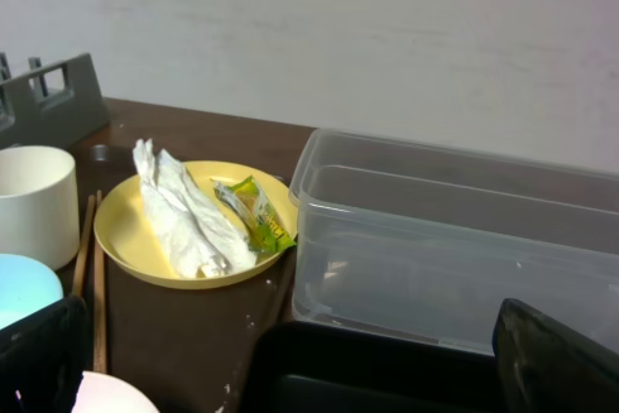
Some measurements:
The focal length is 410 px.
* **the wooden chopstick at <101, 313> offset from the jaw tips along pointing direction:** 15.4 cm.
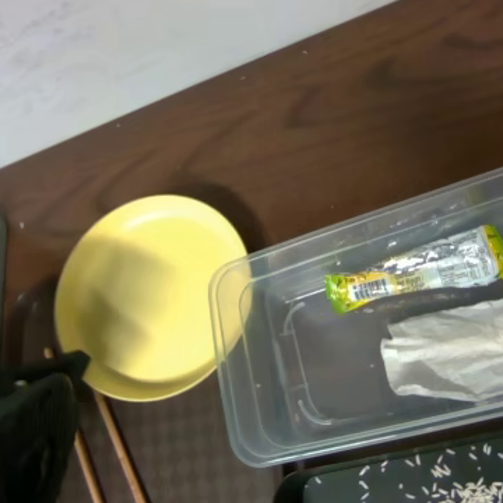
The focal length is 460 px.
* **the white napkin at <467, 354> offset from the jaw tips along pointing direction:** 18.9 cm.
